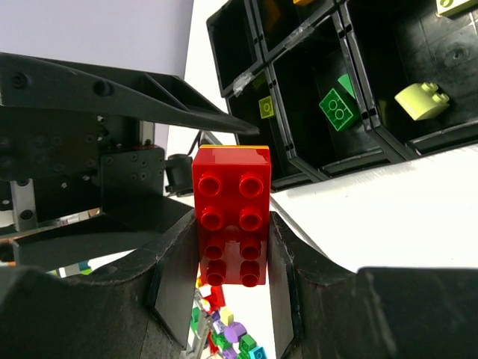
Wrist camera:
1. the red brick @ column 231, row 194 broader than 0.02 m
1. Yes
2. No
1
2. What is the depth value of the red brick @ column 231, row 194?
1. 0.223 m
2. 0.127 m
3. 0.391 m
2
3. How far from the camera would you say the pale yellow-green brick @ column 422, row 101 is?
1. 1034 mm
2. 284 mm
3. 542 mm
2
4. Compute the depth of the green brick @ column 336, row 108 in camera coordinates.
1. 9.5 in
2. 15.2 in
2
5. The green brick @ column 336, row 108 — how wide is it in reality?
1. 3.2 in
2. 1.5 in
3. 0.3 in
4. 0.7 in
2
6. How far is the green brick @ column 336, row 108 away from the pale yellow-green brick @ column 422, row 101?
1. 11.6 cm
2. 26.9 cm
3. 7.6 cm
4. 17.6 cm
1
